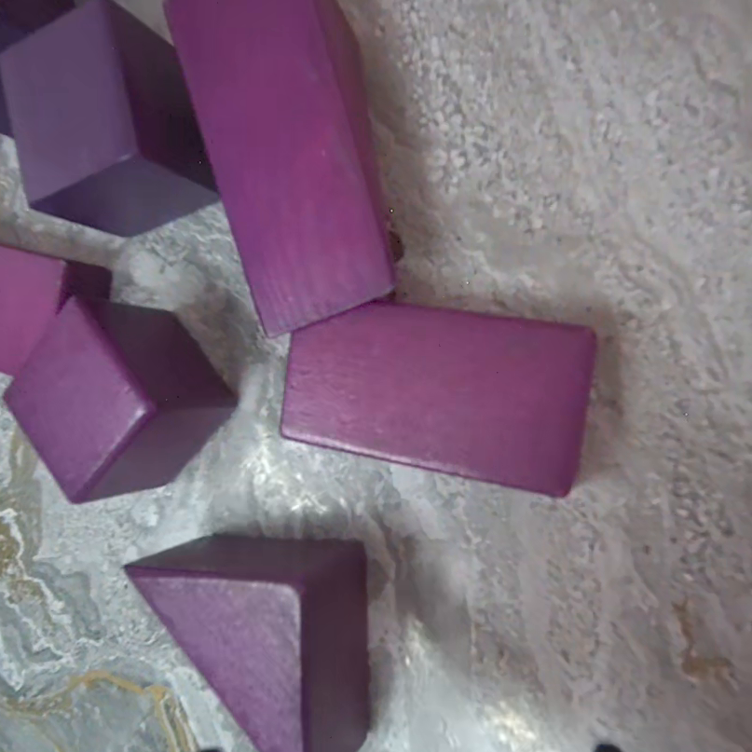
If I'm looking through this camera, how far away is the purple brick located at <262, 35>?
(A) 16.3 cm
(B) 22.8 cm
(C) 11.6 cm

(C)

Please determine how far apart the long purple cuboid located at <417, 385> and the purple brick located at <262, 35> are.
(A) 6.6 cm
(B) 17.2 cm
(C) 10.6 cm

(A)

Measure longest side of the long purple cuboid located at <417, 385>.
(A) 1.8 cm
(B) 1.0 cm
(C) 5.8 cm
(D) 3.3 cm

(C)

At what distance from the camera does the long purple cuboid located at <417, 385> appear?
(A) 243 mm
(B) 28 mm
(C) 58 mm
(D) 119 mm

(D)

